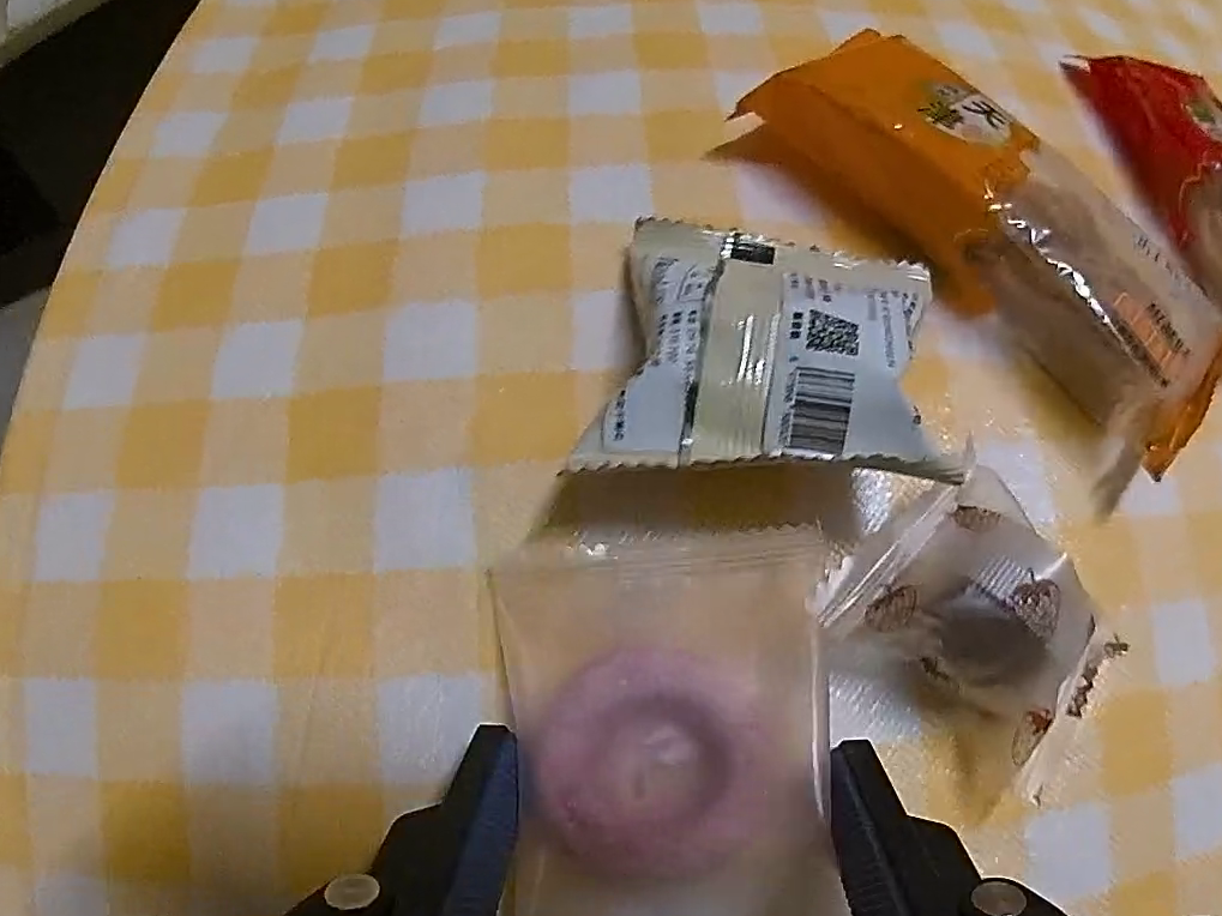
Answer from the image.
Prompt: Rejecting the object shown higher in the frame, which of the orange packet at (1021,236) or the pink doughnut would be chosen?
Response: the pink doughnut

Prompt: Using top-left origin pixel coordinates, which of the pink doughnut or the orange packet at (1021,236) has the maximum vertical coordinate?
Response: the pink doughnut

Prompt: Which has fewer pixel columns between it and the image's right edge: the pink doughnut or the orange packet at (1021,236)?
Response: the orange packet

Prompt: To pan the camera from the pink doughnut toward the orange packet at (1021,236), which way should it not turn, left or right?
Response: left

